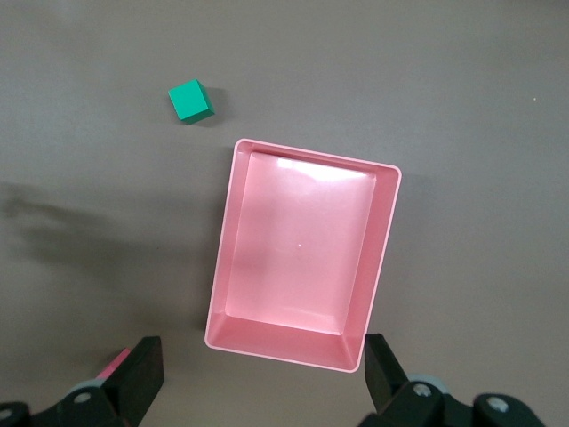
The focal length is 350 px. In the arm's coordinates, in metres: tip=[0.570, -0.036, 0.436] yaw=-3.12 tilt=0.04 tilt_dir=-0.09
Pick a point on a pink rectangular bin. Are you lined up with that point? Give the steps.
Pink rectangular bin: at (307, 221)
Spot straight below the gripper: (288, 220)
Offset right in the image ≈ 0.033 m
Offset up in the image ≈ -0.003 m
Image right, in the arm's axes = (cos(yaw), sin(yaw)) = (cos(-3.12), sin(-3.12)) = (-1.000, -0.022)
Image up, in the arm's axes = (-sin(yaw), cos(yaw)) = (0.022, -1.000)
Move = offset right × image right + offset up × image up = 0.033 × (-1.000, -0.022) + (-0.003) × (0.022, -1.000) = (-0.033, 0.002) m
Goal = tip + move = (0.570, -0.036) + (-0.033, 0.002) = (0.537, -0.034) m
Length of the move = √((-0.033)² + 0.002²) = 0.033 m
Lined up (within 0.02 m)? 0.033 ≥ 0.02, so no
